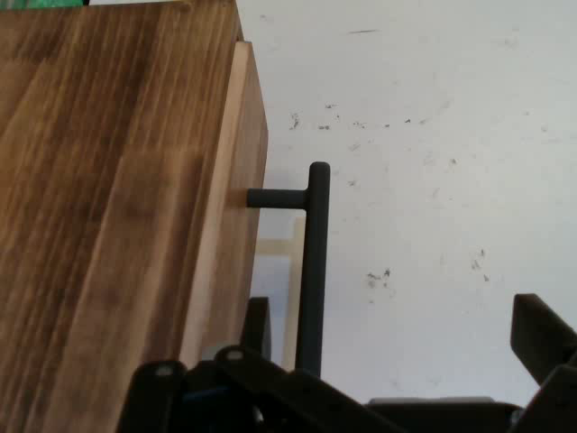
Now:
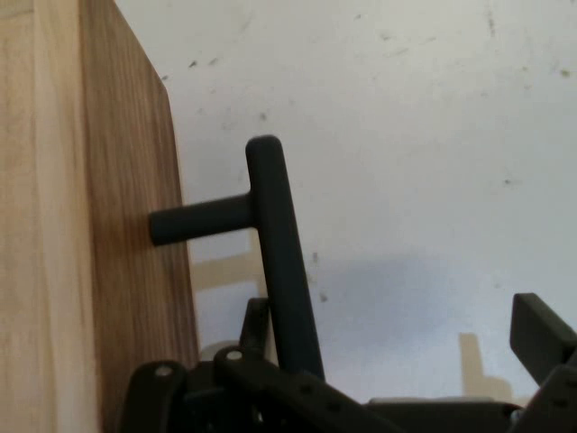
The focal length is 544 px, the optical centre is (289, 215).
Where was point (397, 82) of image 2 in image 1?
[550, 157]
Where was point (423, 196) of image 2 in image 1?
[561, 229]
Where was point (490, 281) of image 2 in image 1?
out of view
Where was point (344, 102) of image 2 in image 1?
[512, 162]
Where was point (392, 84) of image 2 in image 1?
[547, 158]
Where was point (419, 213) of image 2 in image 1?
[558, 239]
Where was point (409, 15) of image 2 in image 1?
[563, 119]
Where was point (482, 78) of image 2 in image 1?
out of view
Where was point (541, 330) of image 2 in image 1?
on the gripper
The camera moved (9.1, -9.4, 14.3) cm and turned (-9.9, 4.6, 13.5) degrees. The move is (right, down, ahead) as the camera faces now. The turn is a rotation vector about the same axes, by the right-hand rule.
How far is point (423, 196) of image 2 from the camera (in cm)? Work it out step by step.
Match in image 1: (561, 229)
Lens distortion: small
With the camera's turn undone = (561, 229) rotated by (9.9, -4.6, -13.5) degrees = (498, 78)
Shift in y = 78 − 196 = -118 px
Pixels from centre = 78 − 215 = -137 px
Depth = (focal length × move down − pixels from centre × move ahead) ÷ shift = (544 × (-9.4) − (-137) × 14.3) ÷ (-118) = (-5113.6 − (-1959.1)) ÷ (-118) = -3154.5 ÷ (-118) = 26.7 cm
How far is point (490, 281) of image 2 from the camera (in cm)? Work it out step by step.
Match in image 1: out of view, so can't triangulate
Depth by eye ≈ 25.1 cm
